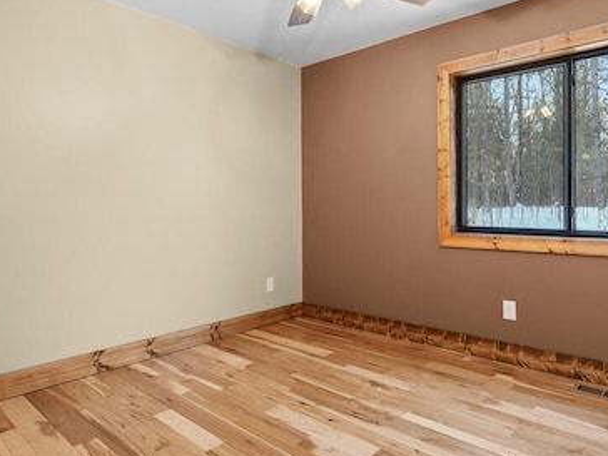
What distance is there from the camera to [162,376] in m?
2.73

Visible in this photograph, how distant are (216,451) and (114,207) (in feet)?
5.37

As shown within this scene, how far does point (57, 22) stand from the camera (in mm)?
2550

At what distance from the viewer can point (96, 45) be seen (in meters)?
2.72

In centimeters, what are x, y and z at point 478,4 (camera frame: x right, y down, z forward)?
(112, -145, 285)

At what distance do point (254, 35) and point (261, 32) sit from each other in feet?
0.29

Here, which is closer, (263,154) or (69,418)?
(69,418)

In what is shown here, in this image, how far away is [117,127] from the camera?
284cm

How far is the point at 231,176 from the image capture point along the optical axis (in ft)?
11.7

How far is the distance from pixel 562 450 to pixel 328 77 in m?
3.09

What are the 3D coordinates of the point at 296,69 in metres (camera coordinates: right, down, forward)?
(-0.07, -1.46, 4.07)

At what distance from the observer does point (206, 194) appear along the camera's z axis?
339cm

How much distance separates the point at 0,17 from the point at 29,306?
156cm

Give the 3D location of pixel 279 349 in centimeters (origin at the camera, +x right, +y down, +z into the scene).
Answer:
(-17, 85, 323)

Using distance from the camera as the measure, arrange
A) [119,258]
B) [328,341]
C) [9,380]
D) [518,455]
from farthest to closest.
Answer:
[328,341], [119,258], [9,380], [518,455]

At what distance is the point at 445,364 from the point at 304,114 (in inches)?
95.0

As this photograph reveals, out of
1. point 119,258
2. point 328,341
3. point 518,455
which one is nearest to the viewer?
point 518,455

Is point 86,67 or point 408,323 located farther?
point 408,323

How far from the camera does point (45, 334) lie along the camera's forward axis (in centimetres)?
258

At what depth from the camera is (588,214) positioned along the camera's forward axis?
2750mm

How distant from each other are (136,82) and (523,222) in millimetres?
2731

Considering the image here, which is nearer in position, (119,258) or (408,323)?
(119,258)

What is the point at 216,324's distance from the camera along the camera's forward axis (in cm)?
347
